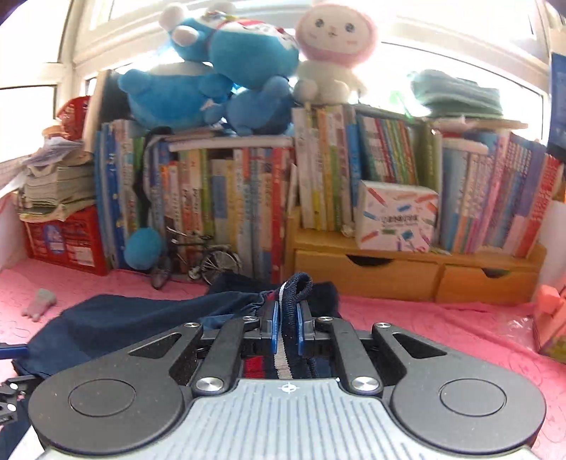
Prompt: Can you tell if the point at (119,259) is closer to the camera than the point at (424,292)?
Response: no

Prompt: please estimate depth for the point at (326,134)
In centimetres, please. No need to be exact.
Response: 39 cm

Prompt: How far off is the point at (392,148) from whoever took this picture? In centimetres, please. No need to be exact.
Response: 39 cm

Prompt: Estimate how far from the lens the point at (310,201) is. In centimetres, please. No need to be exact.
Response: 44 cm

Prompt: What depth would a depth sensor at the camera report for the point at (283,209)? In centimetres, please. No need to be exact.
Response: 38 cm

Prompt: What distance separates the point at (353,96) from the camera? In centimetres, please. No need to be exact.
Response: 39 cm

Prompt: Calculate the distance from the point at (353,96) to the point at (392,148). In centimetres, please. No need to be exact.
Response: 11 cm

